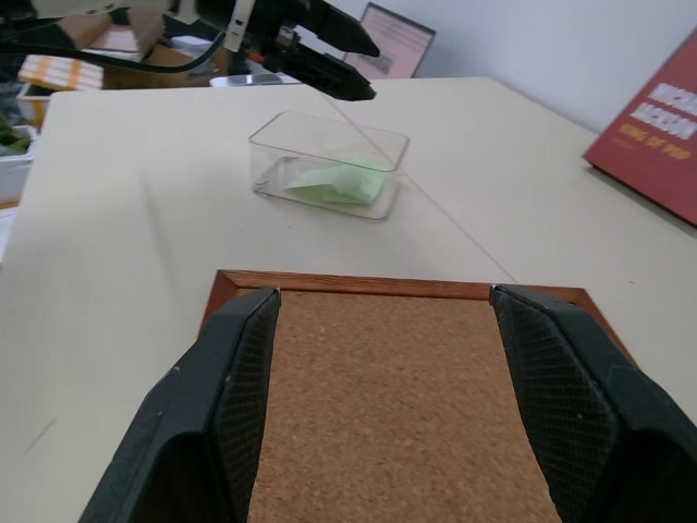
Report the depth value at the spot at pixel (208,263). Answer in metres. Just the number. 0.330
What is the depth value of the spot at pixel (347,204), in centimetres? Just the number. 42.2
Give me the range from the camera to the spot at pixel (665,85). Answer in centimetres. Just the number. 49.9
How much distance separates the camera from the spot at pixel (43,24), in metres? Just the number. 0.261
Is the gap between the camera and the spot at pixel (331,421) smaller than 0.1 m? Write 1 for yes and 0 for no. 0
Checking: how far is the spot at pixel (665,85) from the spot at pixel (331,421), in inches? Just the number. 21.9
